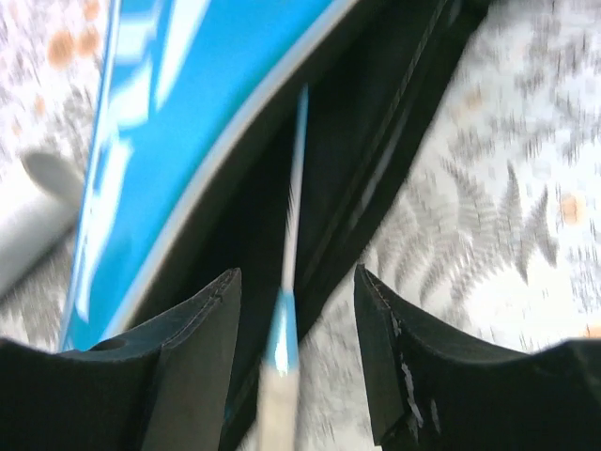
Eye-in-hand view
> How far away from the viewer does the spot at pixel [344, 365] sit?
~26.7 centimeters.
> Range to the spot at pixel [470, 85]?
~25.8 centimeters.
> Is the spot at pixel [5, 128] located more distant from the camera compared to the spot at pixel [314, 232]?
Yes.
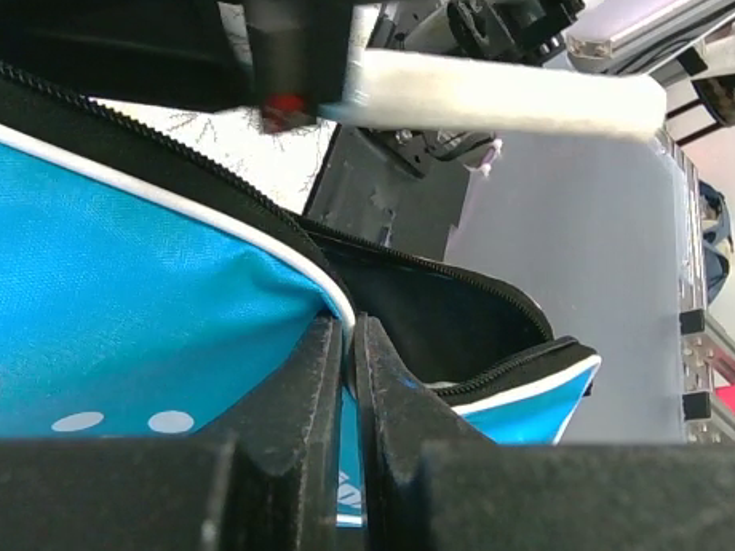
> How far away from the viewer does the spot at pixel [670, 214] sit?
~82.3 centimeters.
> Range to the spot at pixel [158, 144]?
~12.0 centimeters.
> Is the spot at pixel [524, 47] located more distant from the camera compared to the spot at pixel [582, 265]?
No.
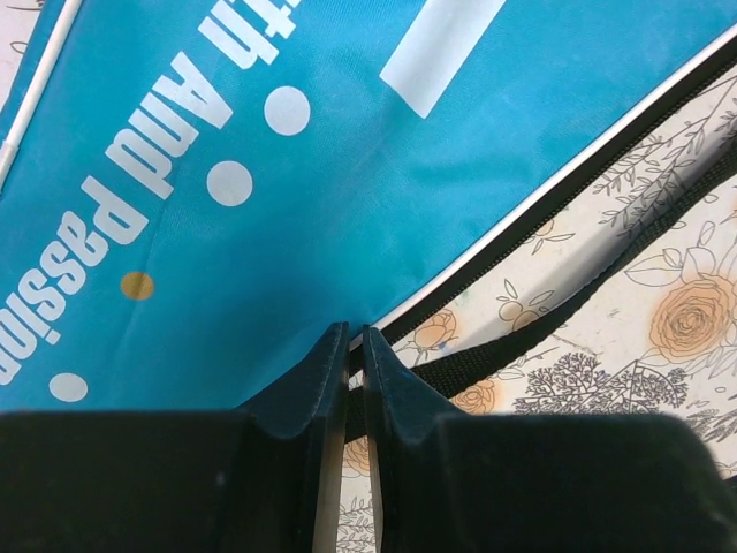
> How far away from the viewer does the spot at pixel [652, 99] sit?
~14.8 centimeters.
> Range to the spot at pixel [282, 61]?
~13.5 centimeters.
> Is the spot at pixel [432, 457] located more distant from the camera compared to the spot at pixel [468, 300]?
No.
